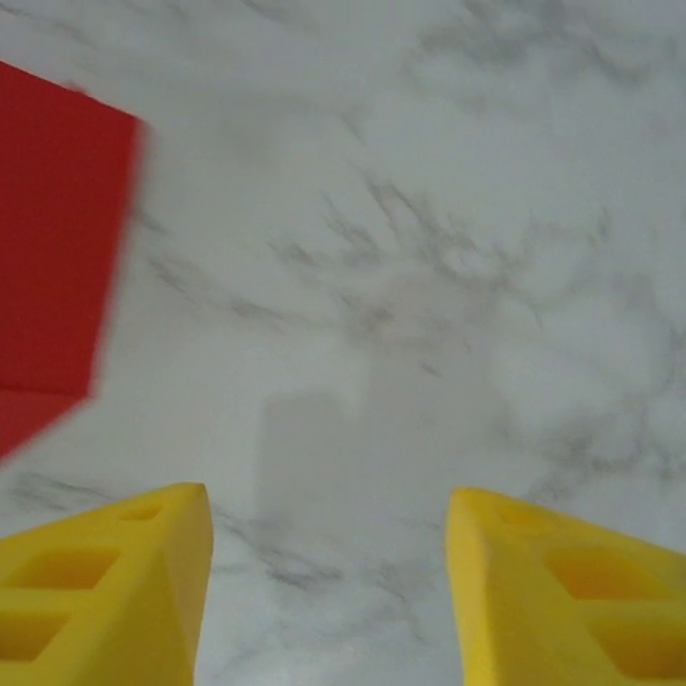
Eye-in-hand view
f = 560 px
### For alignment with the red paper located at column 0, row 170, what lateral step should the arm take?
The side-to-side move that centers the gripper on the red paper is 11.2 cm left.

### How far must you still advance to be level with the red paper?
The axial distance from the jaws to the red paper is 12.1 cm.

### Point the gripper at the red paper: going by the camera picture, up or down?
The gripper, to aim squarely at the red paper, must move in the image up.

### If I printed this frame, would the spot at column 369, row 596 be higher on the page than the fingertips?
No.

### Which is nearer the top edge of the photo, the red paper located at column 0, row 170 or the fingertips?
The red paper located at column 0, row 170 is nearer the top of the photo than the fingertips.

